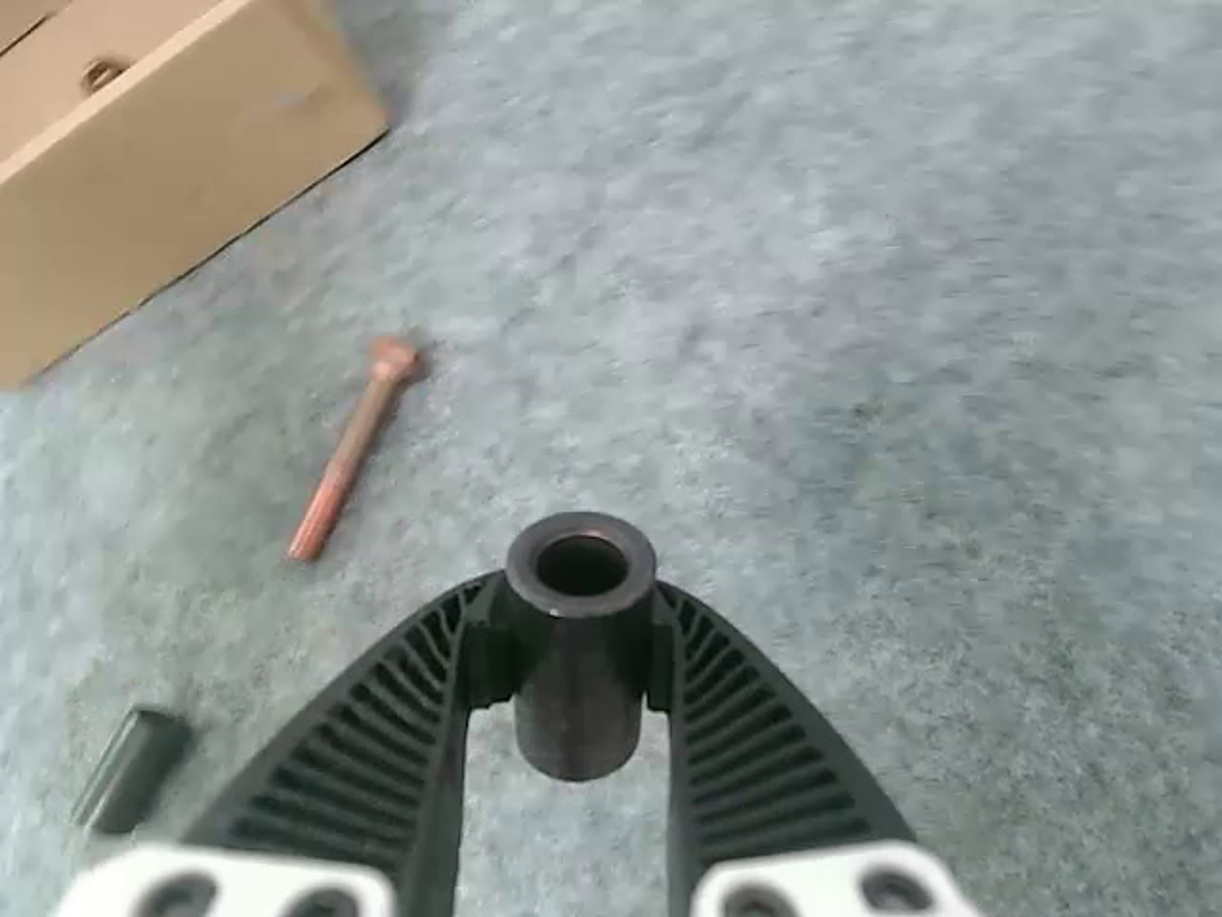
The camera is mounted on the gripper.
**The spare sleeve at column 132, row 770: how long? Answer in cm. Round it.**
4

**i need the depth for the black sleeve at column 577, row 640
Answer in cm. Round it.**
11

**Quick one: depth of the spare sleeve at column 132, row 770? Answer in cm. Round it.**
25

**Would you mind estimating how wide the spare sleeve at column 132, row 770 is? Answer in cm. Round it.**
2

